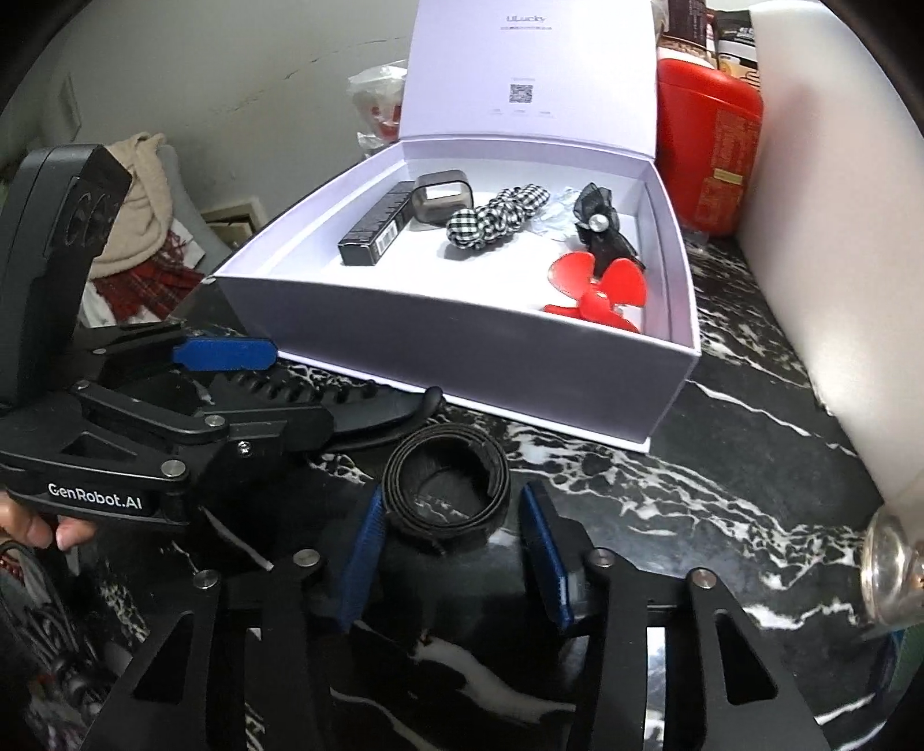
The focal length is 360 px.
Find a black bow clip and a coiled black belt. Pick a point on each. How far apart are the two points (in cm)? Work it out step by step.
Black bow clip: pixel (598, 220), depth: about 17.5 cm
Coiled black belt: pixel (447, 475), depth: about 13.7 cm
Gap across the image: about 15.7 cm
Depth gap = 17.5 - 13.7 = 3.8 cm
Straight-line distance = sqrt(gap across the image^2 + depth gap^2) = sqrt(15.7^2 + 3.8^2) = 16.2 cm
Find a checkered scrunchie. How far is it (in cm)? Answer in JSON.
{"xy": [469, 227], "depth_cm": 19.9}
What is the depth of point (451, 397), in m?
0.156
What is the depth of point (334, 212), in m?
0.221
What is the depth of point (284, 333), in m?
0.168
